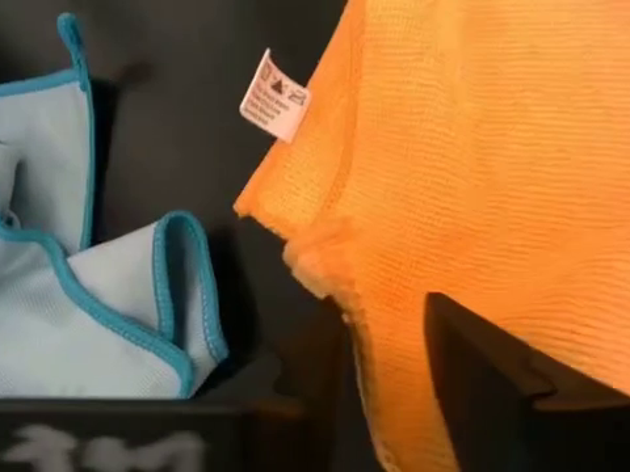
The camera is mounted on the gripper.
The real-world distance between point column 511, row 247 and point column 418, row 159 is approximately 4 cm.
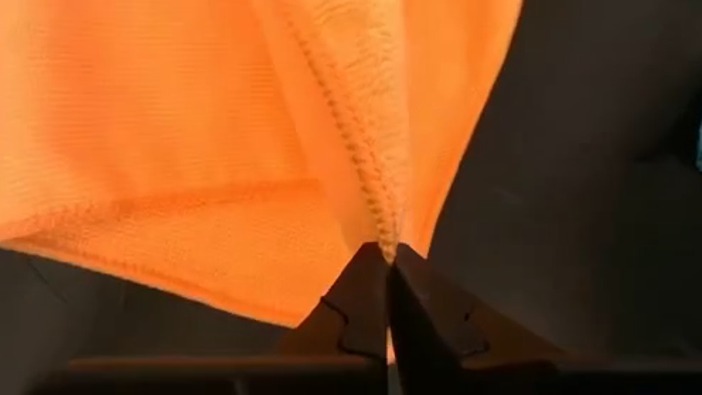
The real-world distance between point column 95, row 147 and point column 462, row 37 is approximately 14 cm.
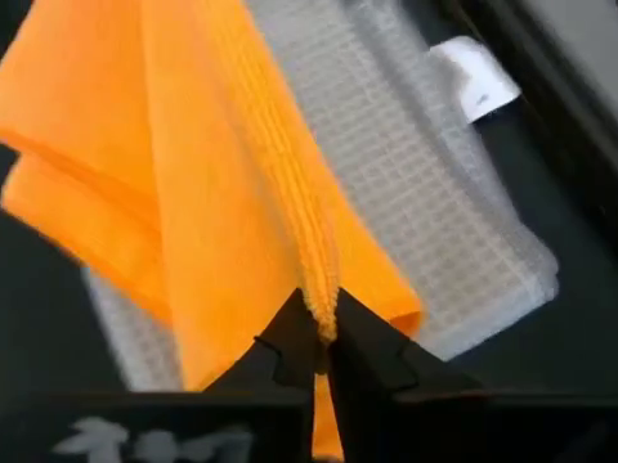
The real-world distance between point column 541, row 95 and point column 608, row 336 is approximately 12 cm.
